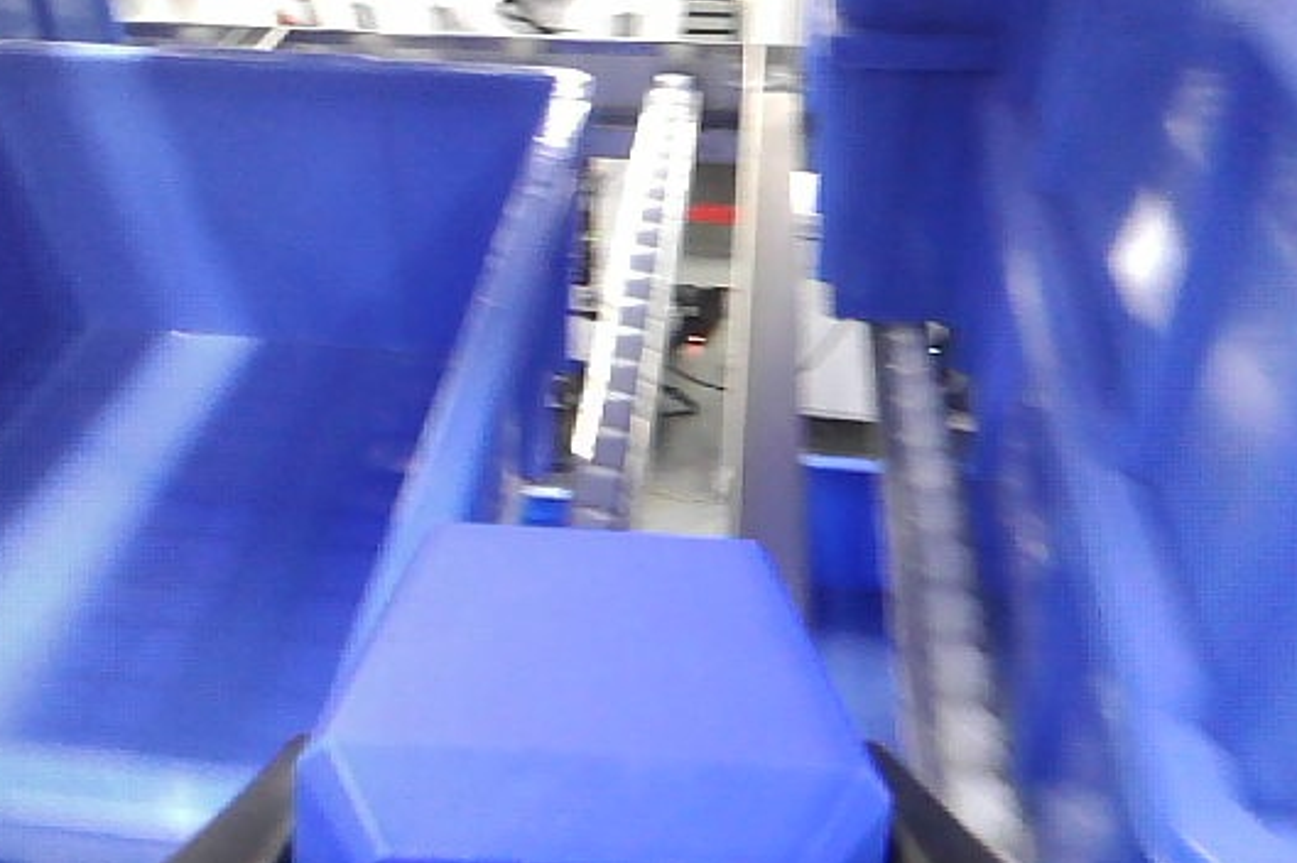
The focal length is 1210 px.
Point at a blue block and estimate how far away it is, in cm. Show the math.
Location: (592, 810)
Opposite edges: (297, 839), (886, 839)
Size in pixels = 886 - 297 = 589 px
True size ≈ 4.4 cm
Depth = focal length * true size / size in pixels = 1210 * 4.4 / 589 = 9.0 cm
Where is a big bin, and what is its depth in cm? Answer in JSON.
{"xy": [177, 467], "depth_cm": 62.7}
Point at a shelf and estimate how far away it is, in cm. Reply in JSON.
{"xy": [636, 273], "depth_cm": 80.3}
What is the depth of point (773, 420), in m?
0.629
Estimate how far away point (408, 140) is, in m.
0.634
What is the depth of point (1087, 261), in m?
0.456
